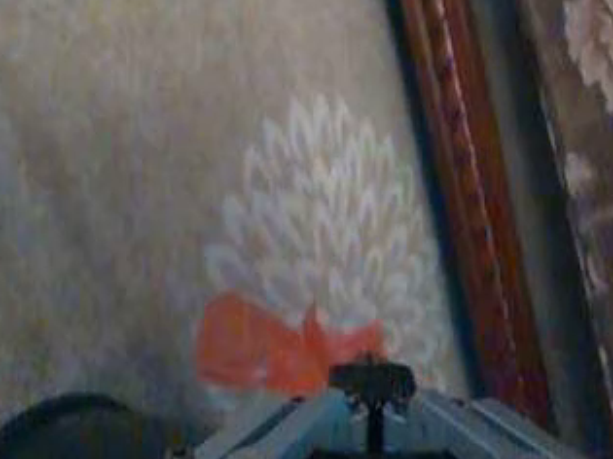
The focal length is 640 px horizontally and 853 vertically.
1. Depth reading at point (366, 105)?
85.6 centimetres.
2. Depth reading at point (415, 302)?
90.6 centimetres.
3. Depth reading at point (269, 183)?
71.8 centimetres.
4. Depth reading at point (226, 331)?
66.1 centimetres.
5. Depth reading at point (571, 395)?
80.3 centimetres.
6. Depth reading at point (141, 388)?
59.0 centimetres.
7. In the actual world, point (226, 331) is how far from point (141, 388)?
Estimated: 10.3 centimetres.
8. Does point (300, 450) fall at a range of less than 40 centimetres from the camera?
Yes
